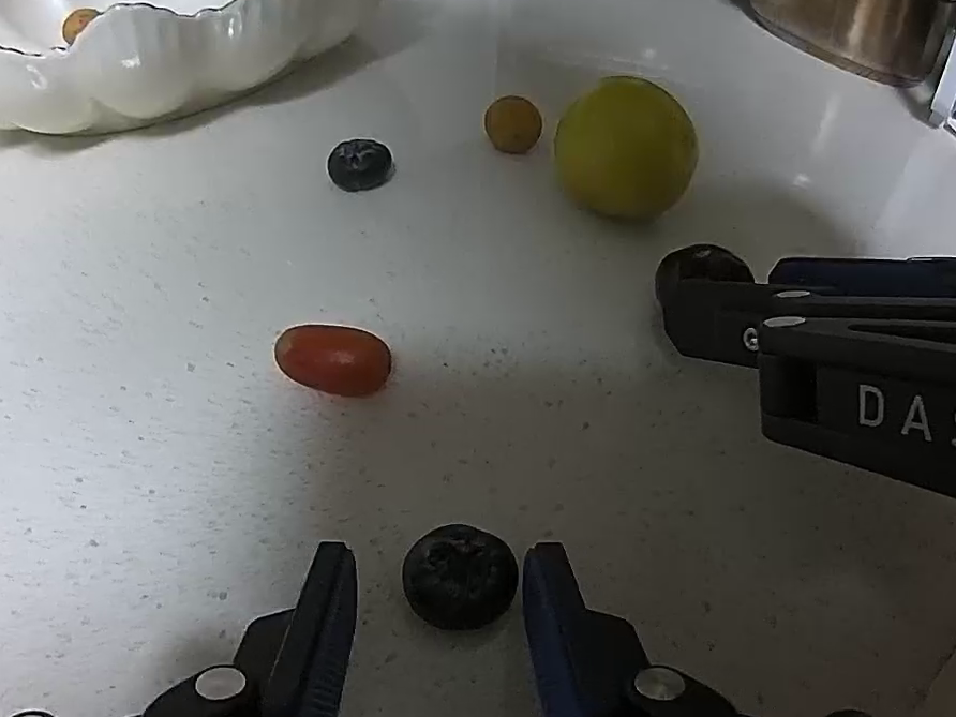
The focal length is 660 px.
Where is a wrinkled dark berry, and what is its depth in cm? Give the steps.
Position in the image: (460, 579)
Endpoints: (460, 524), (460, 631)
Size in pixels = 631 - 524 = 107 px
Physical size ≈ 2.1 cm
Depth = focal length · physical size / size in pixels = 660 · 2.1 / 107 = 13.0 cm
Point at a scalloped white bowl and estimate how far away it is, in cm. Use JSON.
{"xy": [147, 62], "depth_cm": 20.6}
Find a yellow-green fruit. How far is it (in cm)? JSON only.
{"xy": [626, 148], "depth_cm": 18.7}
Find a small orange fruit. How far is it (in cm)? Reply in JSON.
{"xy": [513, 123], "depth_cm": 23.2}
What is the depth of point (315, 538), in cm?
14.1
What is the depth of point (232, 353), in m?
0.175
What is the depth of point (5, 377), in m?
0.168
